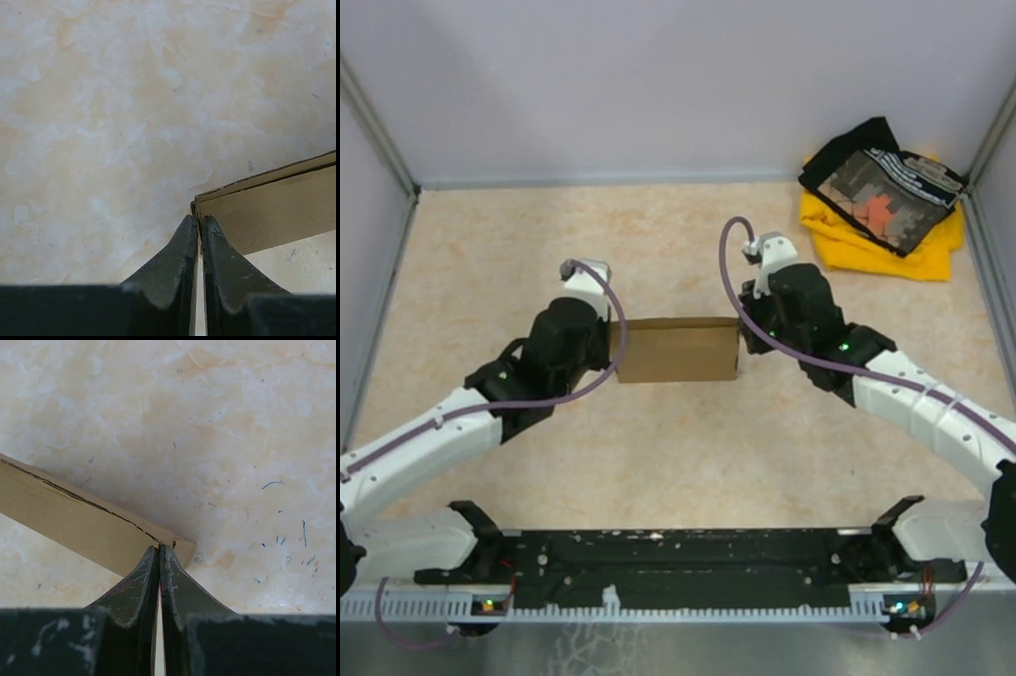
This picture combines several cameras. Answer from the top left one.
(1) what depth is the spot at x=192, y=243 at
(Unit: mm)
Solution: Seen from the camera, the spot at x=192, y=243 lies at a depth of 109 millimeters.
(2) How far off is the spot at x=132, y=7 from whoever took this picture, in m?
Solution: The spot at x=132, y=7 lies at roughly 0.35 meters from the camera.
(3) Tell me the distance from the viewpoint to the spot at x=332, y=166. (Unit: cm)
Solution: The range from the camera to the spot at x=332, y=166 is 17 centimeters.
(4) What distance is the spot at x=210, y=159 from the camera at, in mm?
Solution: From the lens, the spot at x=210, y=159 is about 310 millimeters away.
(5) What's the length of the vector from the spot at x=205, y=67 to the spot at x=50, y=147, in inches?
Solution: The estimated distance from the spot at x=50, y=147 to the spot at x=205, y=67 is 6 inches.
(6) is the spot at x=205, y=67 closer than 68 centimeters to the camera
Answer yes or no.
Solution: yes
